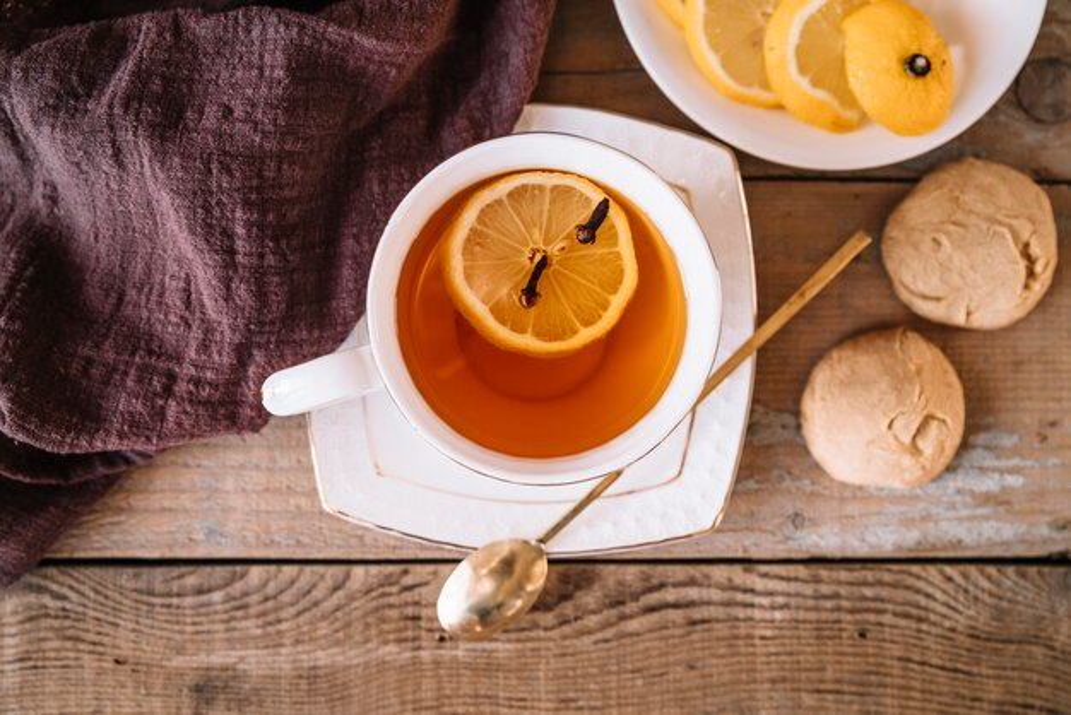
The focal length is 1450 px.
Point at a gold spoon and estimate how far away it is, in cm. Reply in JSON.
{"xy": [524, 560], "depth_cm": 41.1}
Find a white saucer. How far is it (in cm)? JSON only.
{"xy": [517, 508], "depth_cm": 41.6}
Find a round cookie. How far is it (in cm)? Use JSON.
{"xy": [972, 245], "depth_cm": 42.3}
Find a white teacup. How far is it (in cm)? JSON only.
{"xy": [385, 281], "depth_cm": 37.9}
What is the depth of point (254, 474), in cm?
44.4
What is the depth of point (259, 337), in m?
0.406
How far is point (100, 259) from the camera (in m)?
0.416
